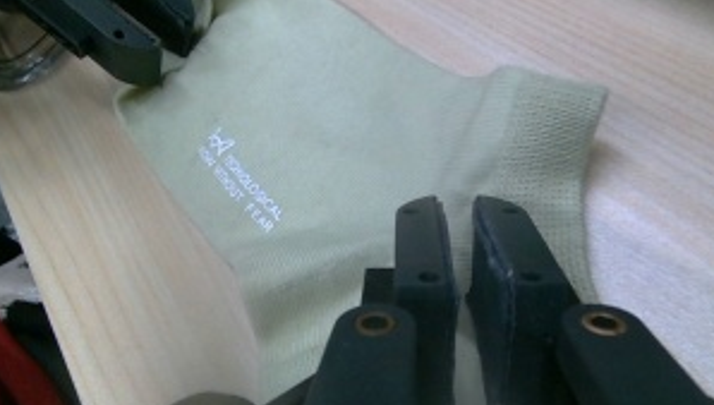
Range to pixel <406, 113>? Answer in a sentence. Looking through the camera, pixel <406, 113> is about 5.4 in away.
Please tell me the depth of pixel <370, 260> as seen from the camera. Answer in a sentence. The scene depth at pixel <370, 260> is 4.2 in.
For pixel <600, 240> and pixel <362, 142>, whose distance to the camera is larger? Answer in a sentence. Comparing pixel <362, 142> and pixel <600, 240>, the more distant object is pixel <362, 142>.
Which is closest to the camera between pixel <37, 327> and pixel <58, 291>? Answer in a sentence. Of pixel <37, 327> and pixel <58, 291>, nearest the camera position is pixel <58, 291>.
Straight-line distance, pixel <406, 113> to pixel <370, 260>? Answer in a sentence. As the crow flies, pixel <406, 113> to pixel <370, 260> is 1.9 in.
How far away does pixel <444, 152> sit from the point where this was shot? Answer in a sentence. Pixel <444, 152> sits 4.5 in from the camera.
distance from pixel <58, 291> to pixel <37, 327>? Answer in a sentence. distance from pixel <58, 291> to pixel <37, 327> is roughly 4.9 in
